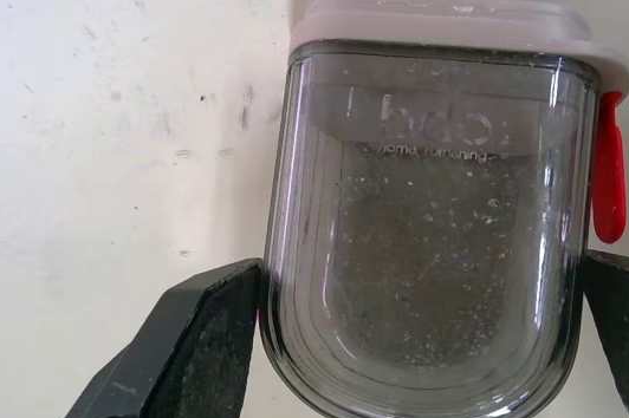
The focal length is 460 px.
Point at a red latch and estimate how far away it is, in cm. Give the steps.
Position in the image: (608, 198)
Edges: (609, 93), (609, 242)
Apparent size = 242 - 93 = 149 px
True size: about 3.4 cm
Depth = focal length * true size / apparent size = 460 * 3.4 / 149 = 10.5 cm
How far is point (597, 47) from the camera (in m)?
0.09
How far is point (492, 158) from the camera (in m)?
0.09
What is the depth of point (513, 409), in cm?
9.2
